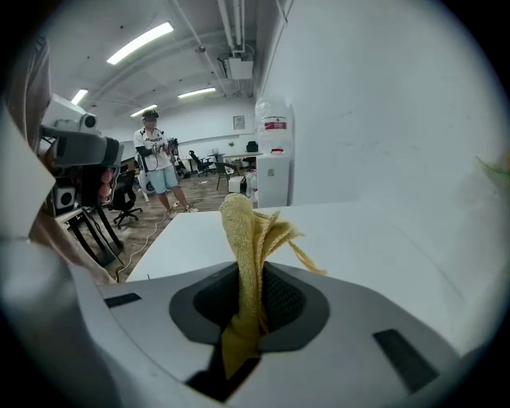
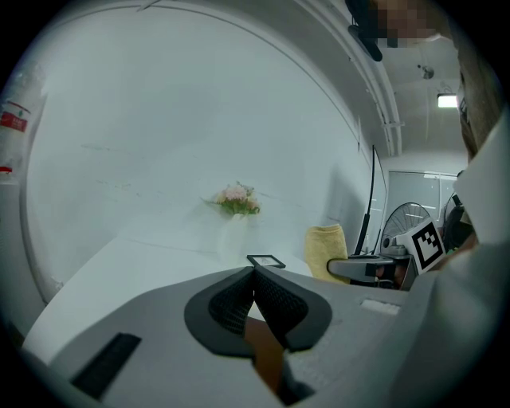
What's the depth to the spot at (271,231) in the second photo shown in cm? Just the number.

63.4

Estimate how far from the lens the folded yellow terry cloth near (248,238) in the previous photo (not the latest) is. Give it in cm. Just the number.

9.8

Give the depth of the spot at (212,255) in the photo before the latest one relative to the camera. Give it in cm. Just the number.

20.6

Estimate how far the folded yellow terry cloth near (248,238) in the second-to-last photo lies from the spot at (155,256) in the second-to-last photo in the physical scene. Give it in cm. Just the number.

23.1

